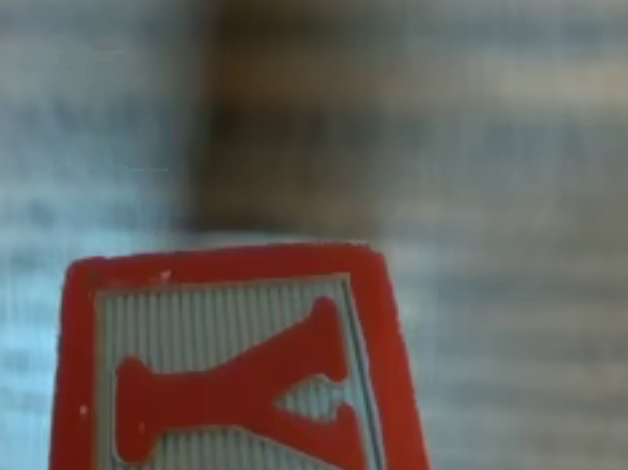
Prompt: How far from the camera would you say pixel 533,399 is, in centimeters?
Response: roughly 13.0 cm

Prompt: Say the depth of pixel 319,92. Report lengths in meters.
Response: roughly 0.111 m

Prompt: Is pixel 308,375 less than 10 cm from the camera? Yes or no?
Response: yes

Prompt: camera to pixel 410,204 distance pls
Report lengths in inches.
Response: roughly 4.6 in

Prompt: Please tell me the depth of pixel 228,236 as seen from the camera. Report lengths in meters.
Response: roughly 0.117 m

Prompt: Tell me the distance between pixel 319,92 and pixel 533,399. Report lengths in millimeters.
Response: roughly 56 mm

